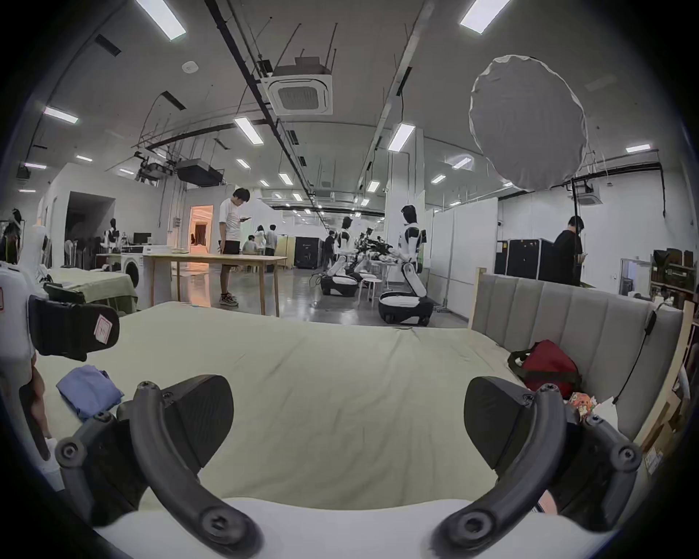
Between the point at (345, 172) and the point at (338, 413), the object deeper in the scene is the point at (345, 172).
The distance separating the point at (291, 138) and the point at (395, 407) is roughly 804 centimeters.
By my estimate, the point at (226, 133) is 514 centimeters from the camera.
